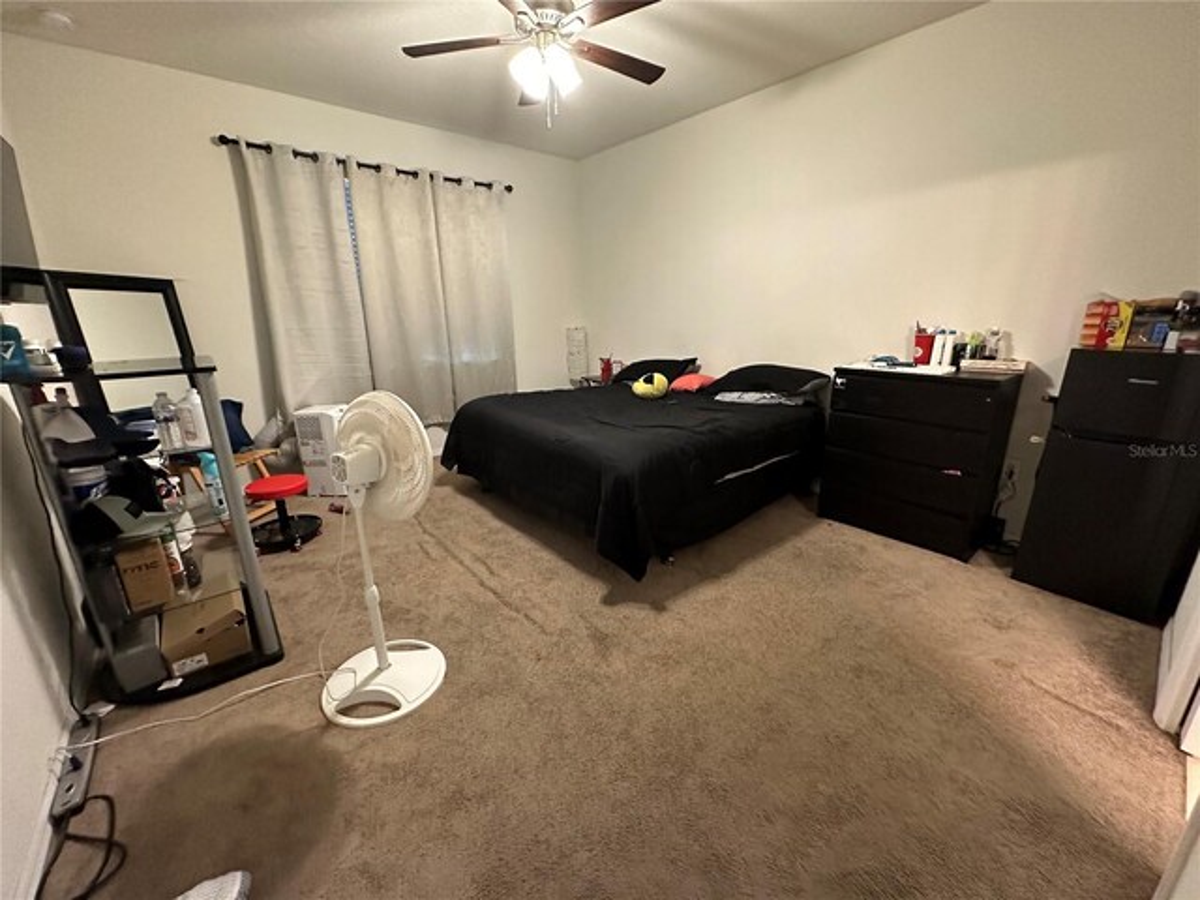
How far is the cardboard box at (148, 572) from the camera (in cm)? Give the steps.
Edges: (134, 539), (155, 610)
Real span ≈ 24.1 cm
Apparent span = √((155 - 134)² + (610 - 539)²) = 74 px
Focal length ≈ 480 px
Depth = focal length · real span / apparent span = 480 · 24.1 / 74 = 156.3 cm
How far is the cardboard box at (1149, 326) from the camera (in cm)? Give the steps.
Edges: (1129, 325), (1179, 325)
Real span ≈ 19.7 cm
Apparent span = 1179 - 1129 = 50 px
Depth = focal length · real span / apparent span = 480 · 19.7 / 50 = 189.1 cm
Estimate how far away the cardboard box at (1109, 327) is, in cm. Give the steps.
Edges: (1081, 324), (1131, 324)
Real span ≈ 20.1 cm
Apparent span = 1131 - 1081 = 50 px
Depth = focal length · real span / apparent span = 480 · 20.1 / 50 = 193.0 cm
